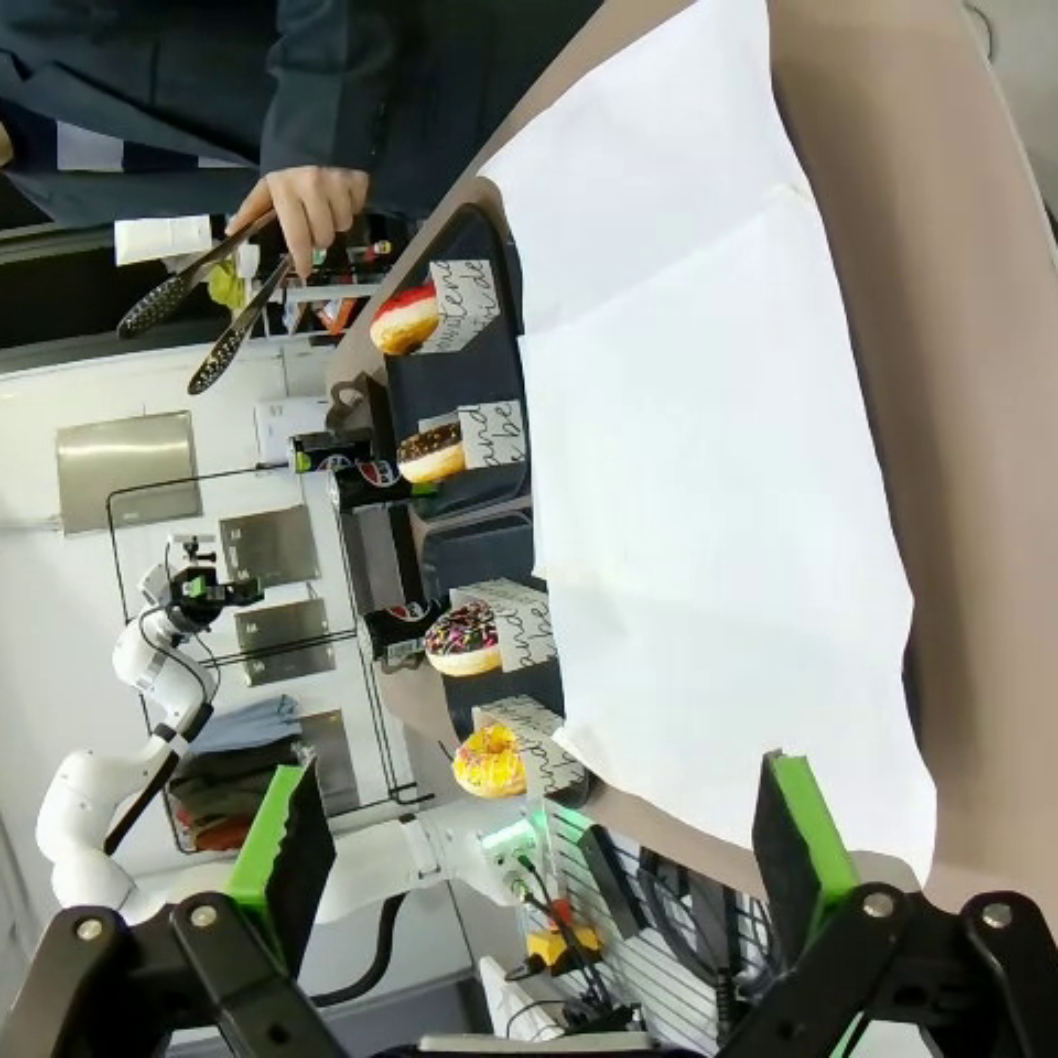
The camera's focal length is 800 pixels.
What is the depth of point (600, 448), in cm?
50.1
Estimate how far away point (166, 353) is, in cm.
413.9
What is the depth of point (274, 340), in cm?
440.4
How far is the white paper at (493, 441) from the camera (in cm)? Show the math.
True size ≈ 5.1 cm
Endpoints: (488, 405), (497, 466)
Size in pixels = √((497 − 488)² + (466 − 405)²) = 62 px
Depth = focal length × true size ÷ size in pixels = 800 × 5.1 ÷ 62 = 65.8 cm
